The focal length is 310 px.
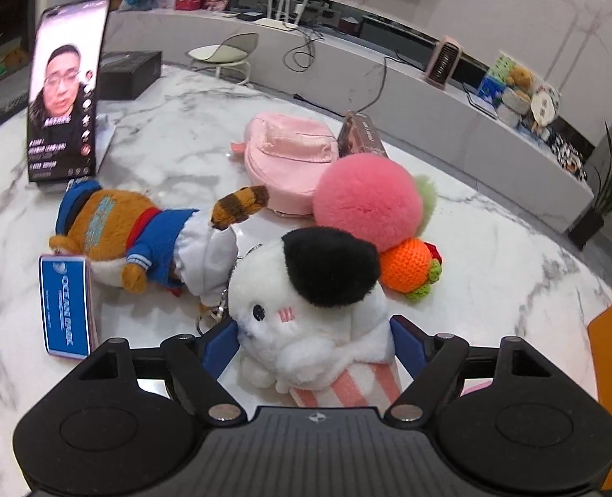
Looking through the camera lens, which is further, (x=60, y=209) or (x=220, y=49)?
(x=220, y=49)

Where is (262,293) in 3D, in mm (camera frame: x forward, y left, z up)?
(116, 17, -17)

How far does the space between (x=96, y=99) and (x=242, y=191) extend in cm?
16.8

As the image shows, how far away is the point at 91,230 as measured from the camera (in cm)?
14.7

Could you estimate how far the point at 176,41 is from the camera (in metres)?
1.325

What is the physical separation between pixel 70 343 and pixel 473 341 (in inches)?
11.45

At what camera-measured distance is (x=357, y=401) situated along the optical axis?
11.2cm

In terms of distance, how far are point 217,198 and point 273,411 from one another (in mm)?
223

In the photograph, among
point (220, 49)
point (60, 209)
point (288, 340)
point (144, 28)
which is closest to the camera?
point (288, 340)

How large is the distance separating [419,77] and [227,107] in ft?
3.722

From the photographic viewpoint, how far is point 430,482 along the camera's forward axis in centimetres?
4.1

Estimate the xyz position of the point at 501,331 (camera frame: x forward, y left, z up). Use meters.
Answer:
(0.236, -0.179, -0.076)

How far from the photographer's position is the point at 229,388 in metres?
0.164

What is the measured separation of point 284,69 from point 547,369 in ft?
4.980

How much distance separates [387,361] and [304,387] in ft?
0.117

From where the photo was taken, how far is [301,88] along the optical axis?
1.331 meters

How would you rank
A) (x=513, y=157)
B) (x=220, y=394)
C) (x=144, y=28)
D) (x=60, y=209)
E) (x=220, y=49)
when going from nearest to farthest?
1. (x=220, y=394)
2. (x=60, y=209)
3. (x=220, y=49)
4. (x=513, y=157)
5. (x=144, y=28)

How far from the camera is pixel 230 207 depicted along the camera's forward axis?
159 millimetres

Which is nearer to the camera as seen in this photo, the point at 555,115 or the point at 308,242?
the point at 308,242

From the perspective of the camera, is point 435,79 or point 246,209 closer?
point 246,209

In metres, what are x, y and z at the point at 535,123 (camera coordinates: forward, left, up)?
(1.088, -1.092, 0.605)

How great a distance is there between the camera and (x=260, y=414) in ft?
0.199

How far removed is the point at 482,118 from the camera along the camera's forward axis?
1.102 m
